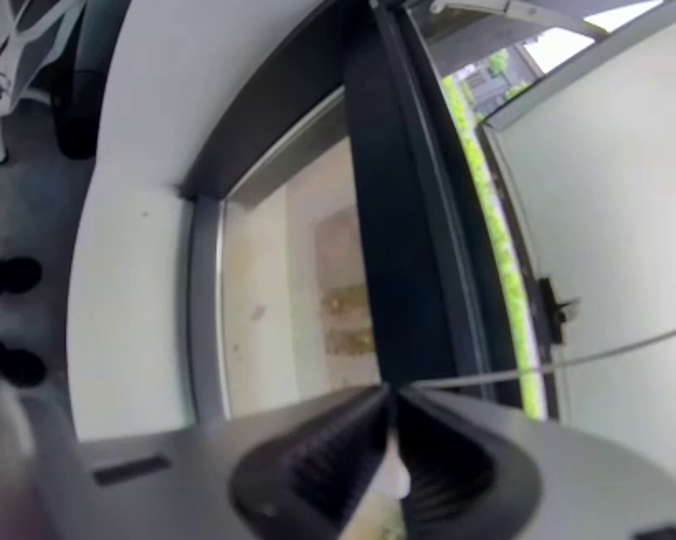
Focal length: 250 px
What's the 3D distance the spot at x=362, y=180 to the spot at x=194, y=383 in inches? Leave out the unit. 25.0
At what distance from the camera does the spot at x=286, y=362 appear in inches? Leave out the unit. 25.7
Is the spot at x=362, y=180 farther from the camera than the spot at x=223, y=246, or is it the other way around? spot at x=223, y=246
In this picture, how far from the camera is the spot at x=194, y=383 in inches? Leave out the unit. 22.4
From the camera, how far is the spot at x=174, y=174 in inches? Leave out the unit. 24.9
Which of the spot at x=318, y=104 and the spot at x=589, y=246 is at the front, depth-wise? spot at x=589, y=246
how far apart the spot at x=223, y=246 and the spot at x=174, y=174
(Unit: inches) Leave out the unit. 9.8
